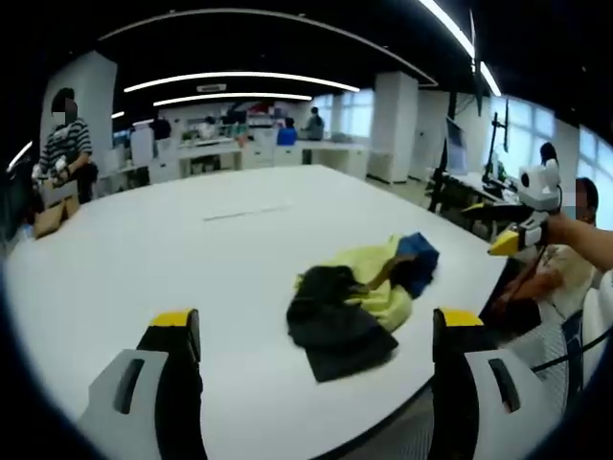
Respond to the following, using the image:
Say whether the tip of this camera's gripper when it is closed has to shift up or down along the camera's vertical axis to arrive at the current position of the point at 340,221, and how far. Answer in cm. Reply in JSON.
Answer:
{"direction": "up", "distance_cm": 6.3}

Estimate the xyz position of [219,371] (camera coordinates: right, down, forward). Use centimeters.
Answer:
(-11.4, 17.4, 17.7)

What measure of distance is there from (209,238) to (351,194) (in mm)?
546

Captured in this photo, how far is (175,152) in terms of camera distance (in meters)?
1.849

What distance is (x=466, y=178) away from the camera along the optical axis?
2.215ft

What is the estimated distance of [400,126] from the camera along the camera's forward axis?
3.584 meters

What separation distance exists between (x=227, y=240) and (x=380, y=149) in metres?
4.166

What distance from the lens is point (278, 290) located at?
1.022 ft

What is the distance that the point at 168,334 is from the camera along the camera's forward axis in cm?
6.5

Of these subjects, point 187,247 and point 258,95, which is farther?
point 258,95

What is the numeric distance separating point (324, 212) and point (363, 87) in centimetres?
510.8

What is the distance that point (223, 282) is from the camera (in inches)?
12.43

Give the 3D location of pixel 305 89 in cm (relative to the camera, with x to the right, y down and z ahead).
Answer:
(-30.2, -409.8, 510.0)

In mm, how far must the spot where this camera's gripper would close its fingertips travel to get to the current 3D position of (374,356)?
149

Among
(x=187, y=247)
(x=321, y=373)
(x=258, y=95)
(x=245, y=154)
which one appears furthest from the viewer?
(x=258, y=95)

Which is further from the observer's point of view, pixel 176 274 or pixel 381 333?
pixel 176 274

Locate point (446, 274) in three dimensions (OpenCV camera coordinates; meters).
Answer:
(0.278, 0.102, 0.355)

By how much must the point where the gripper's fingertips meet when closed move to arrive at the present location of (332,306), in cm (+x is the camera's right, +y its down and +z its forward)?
(2.7, 6.0, 14.1)

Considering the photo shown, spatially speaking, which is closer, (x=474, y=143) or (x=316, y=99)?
(x=474, y=143)

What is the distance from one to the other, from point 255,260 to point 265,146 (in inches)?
92.23

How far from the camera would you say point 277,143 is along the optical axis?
99.63 inches

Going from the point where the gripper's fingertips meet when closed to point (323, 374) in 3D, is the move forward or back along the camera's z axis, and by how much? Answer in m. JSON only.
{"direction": "forward", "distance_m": 0.064}

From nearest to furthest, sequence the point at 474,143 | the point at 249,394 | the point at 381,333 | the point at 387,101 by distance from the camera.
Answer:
the point at 249,394 → the point at 381,333 → the point at 474,143 → the point at 387,101

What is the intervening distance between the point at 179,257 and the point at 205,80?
551.3 cm

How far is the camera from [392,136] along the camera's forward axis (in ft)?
12.090

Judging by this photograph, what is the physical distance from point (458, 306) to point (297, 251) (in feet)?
1.102

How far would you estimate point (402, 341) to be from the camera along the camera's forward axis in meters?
0.227
